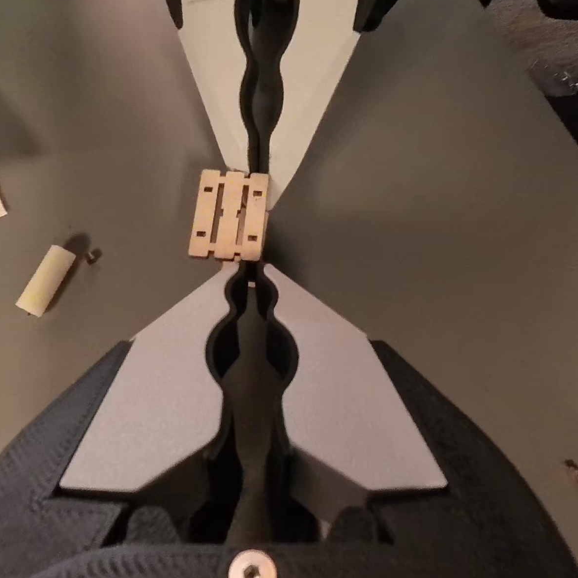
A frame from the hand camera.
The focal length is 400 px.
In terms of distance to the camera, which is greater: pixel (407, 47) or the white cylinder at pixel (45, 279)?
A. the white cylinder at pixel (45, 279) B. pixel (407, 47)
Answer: B
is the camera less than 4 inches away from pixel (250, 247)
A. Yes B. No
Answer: B
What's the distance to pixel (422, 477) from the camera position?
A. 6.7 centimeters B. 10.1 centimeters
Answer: A
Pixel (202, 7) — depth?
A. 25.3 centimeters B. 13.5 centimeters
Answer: B
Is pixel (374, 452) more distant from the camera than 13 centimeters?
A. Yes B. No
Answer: B
